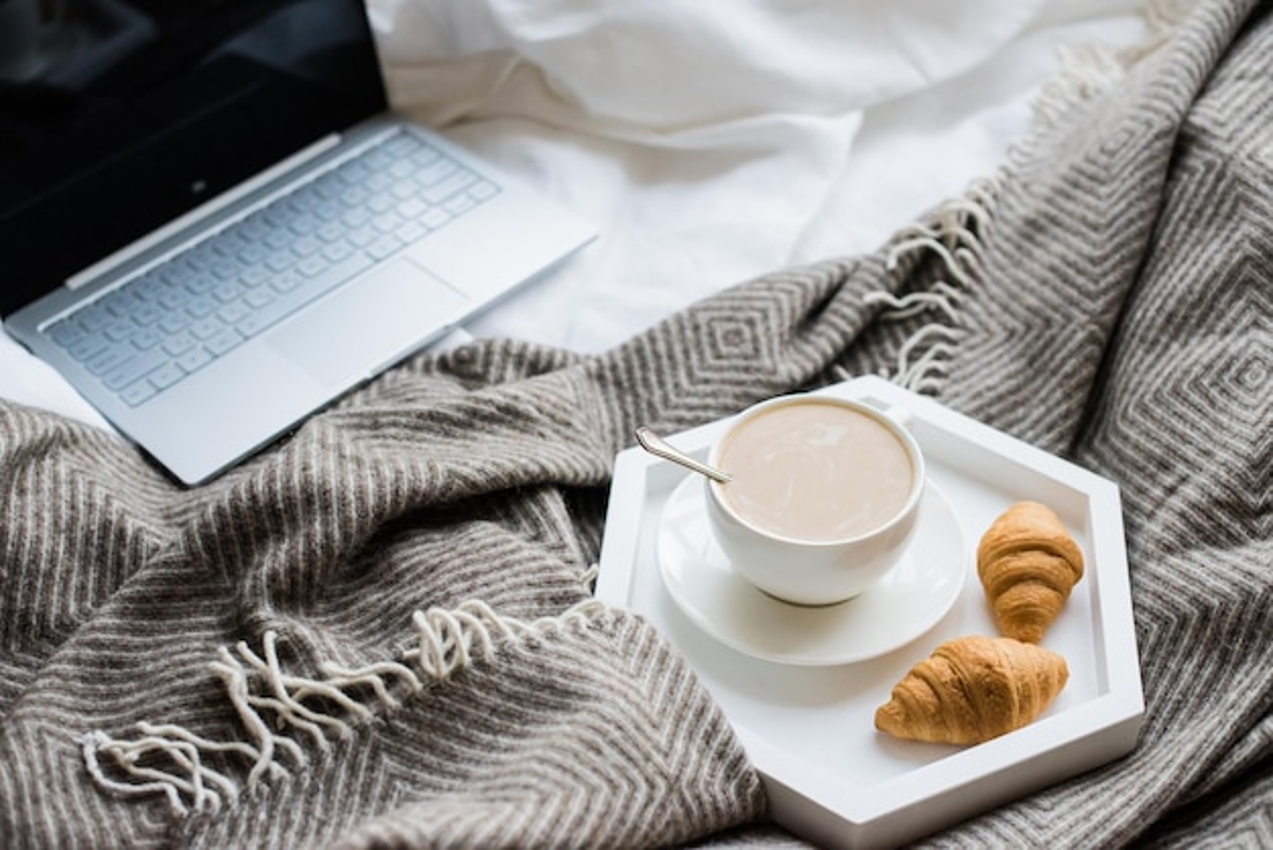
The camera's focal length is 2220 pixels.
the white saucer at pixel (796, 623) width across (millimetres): 142
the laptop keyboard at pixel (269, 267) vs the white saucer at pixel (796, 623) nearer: white saucer
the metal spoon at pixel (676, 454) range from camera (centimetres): 107.6
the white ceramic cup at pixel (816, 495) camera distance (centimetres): 104.6
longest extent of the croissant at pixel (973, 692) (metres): 0.091
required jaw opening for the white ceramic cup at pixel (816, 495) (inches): 4.1
